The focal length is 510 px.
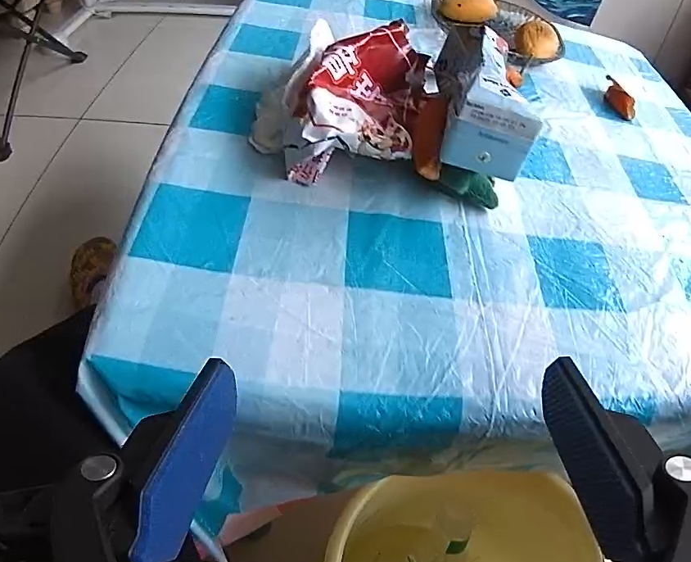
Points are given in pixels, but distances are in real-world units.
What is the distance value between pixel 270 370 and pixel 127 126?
0.95 metres

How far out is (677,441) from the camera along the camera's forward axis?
249mm

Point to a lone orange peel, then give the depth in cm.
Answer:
[620, 98], 40.3 cm

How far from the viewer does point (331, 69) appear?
28.7 cm

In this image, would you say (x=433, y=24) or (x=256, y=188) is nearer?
(x=256, y=188)

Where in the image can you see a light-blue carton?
(489, 121)

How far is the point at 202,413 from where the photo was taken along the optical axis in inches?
4.08

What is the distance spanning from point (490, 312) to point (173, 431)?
7.46 inches

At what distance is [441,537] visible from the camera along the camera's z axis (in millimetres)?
433

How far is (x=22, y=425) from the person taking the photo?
0.20 meters

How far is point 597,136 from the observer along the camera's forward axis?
1.238ft

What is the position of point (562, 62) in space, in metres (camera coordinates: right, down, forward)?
(0.226, -0.226, 0.459)

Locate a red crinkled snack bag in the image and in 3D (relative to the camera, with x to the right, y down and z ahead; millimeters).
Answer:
(358, 97), at (7, -111, 293)

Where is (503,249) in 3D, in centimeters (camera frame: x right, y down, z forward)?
(9.0, -1.7, 27.9)

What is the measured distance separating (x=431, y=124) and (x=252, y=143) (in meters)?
0.11

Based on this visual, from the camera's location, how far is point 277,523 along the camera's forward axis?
0.55m

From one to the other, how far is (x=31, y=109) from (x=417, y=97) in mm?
1059

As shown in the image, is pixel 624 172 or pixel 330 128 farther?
pixel 624 172

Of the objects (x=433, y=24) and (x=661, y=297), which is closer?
(x=661, y=297)

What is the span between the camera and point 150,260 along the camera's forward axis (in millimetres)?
238

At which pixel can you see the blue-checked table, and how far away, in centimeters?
(390, 277), 25.4 centimeters
